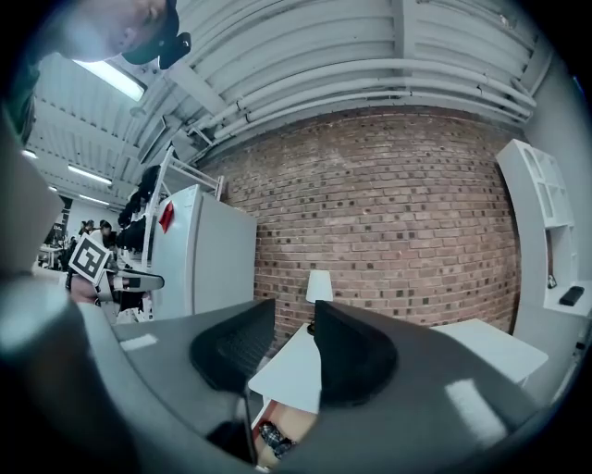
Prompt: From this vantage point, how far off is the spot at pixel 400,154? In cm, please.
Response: around 78.8 cm

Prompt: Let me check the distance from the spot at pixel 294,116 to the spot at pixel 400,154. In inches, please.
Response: around 40.6 in

